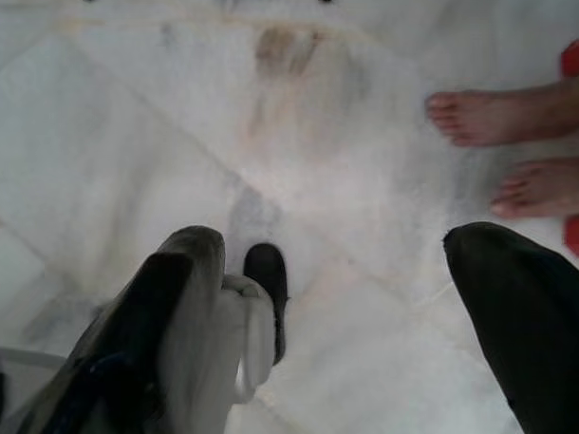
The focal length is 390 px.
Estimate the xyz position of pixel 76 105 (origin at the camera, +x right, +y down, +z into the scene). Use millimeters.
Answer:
(-369, -193, 654)

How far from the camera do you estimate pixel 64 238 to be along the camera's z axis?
669mm

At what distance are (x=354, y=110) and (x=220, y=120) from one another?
0.22 metres

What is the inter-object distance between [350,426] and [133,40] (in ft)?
2.46

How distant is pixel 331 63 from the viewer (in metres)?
0.62

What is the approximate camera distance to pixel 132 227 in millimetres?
659

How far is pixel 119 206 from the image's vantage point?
2.158ft

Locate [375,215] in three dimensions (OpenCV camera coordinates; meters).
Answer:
(0.140, -0.004, 0.628)

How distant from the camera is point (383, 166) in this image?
62.7 cm

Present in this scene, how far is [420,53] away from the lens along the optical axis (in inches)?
24.20

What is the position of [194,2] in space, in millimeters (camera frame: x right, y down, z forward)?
(-160, -360, 630)

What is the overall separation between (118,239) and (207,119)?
259mm

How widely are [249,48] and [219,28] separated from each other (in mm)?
62

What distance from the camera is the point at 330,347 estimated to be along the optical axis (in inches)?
25.25

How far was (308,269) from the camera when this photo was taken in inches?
25.13

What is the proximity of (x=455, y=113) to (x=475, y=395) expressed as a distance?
45.9 cm

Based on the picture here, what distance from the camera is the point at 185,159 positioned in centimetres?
64.5

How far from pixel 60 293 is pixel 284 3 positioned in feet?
2.08
